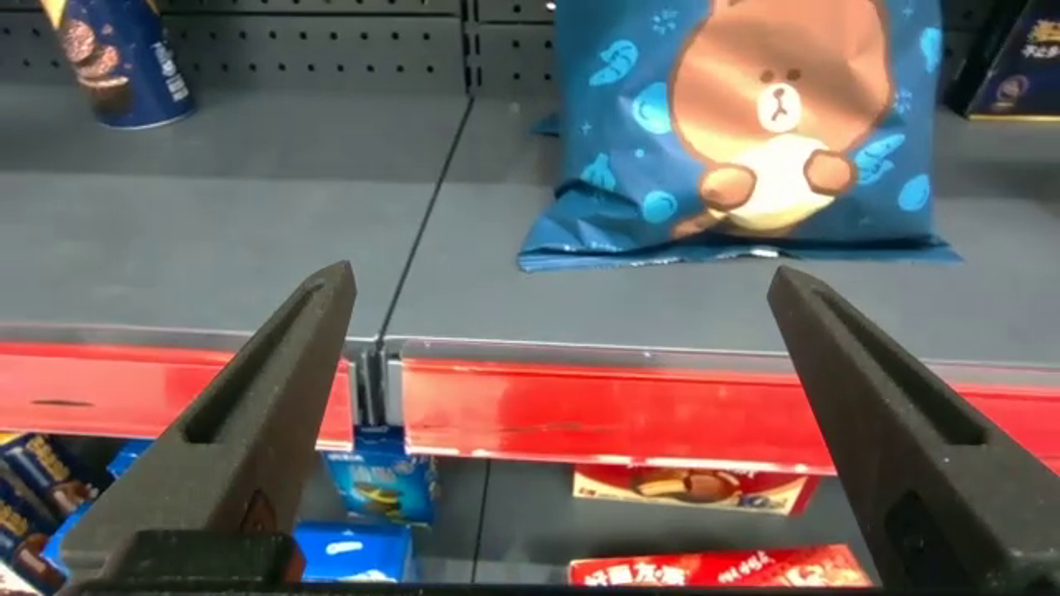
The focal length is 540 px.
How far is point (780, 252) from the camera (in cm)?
26.3
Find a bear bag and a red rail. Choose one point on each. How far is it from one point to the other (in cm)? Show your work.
Bear bag: at (762, 133), depth ~ 22.7 cm
Red rail: at (663, 406), depth ~ 21.3 cm
Gap in the image plane ~ 12.2 cm
Depth gap = 22.7 - 21.3 = 1.4 cm
Distance = sqrt(gap in the image plane**2 + depth gap**2) = sqrt(12.2**2 + 1.4**2) = 12.3 cm
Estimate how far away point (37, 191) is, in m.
0.318
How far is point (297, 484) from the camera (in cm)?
9.1
